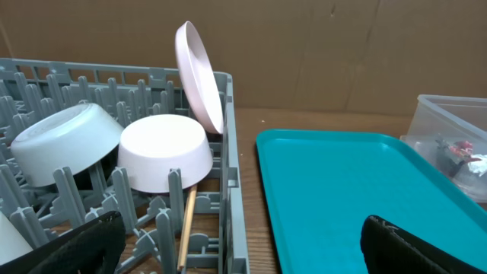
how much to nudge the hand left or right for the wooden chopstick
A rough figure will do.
Left 59 mm
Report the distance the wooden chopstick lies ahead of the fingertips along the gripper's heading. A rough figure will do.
Approximately 156 mm
